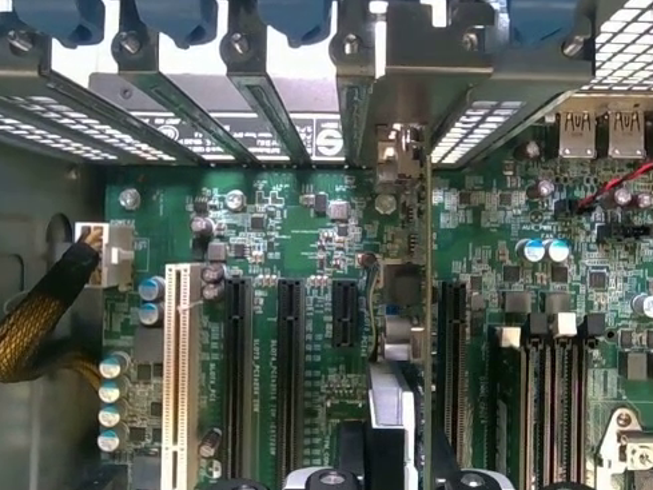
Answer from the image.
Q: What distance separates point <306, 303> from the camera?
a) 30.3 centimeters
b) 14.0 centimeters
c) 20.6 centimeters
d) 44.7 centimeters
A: c
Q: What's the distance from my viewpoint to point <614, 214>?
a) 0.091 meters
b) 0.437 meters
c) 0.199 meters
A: c
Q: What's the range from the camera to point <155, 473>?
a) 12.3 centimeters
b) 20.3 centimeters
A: b
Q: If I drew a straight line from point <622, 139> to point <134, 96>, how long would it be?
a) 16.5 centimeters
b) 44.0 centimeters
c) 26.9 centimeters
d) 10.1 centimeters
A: a
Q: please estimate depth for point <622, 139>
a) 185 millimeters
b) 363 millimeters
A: a
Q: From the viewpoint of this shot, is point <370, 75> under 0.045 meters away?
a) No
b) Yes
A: a
